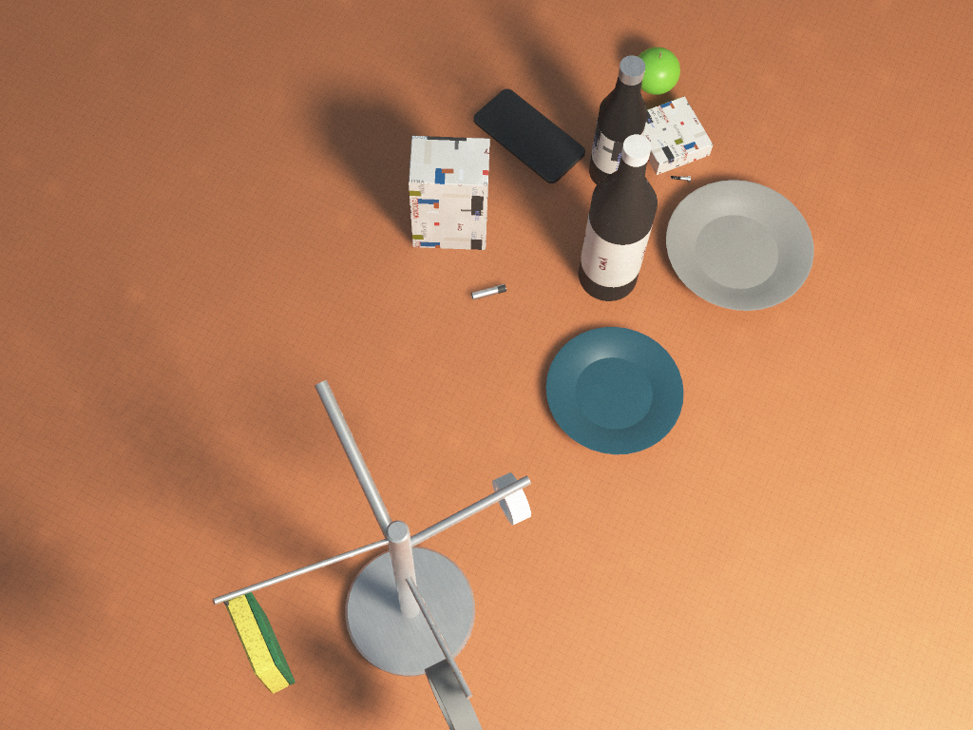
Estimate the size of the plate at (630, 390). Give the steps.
Actual size ≈ 16.7 cm
Edges: (546, 390), (682, 390)
Apparent size = 682 - 546 = 136 px
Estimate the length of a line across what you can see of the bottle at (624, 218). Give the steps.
Actual size ≈ 7.4 cm
Edges: (589, 211), (652, 224)
Apparent size = sqrt((652 - 589)^2 + (224 - 211)^2) = 64 px
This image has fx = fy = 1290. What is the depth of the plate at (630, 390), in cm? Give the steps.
Distance = focal length * actual size / apparent size = 1290 * 16.7 / 136 = 158.4 cm
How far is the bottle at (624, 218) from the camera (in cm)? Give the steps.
Distance = focal length * actual size / apparent size = 1290 * 7.4 / 64 = 149.2 cm
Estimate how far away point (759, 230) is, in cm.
168.8
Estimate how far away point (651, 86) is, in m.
1.74
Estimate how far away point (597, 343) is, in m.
1.61
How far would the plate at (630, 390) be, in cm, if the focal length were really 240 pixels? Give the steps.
Distance = focal length * actual size / apparent size = 240 * 16.7 / 136 = 29.5 cm
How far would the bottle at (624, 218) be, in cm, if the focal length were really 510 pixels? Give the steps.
Distance = focal length * actual size / apparent size = 510 * 7.4 / 64 = 59.0 cm
